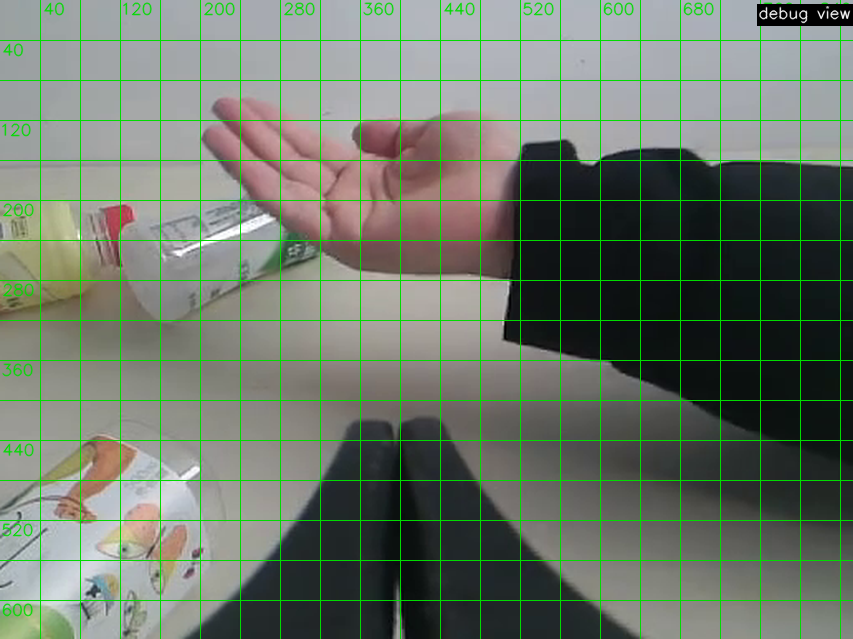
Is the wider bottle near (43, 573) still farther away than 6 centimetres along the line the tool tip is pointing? Yes
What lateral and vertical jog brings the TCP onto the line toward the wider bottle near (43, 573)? 11.4 centimetres to the left, then 12.2 centimetres down
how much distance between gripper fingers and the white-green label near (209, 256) Approx. 38.4 centimetres
